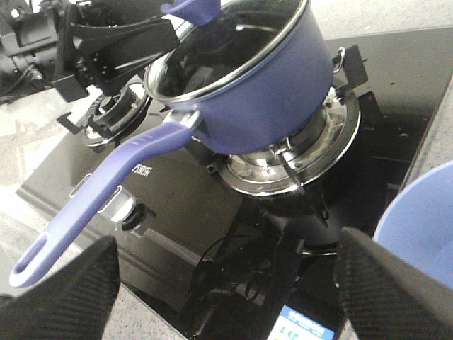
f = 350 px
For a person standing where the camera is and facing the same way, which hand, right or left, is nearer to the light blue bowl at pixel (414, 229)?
right
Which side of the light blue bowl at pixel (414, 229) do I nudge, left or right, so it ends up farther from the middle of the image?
left
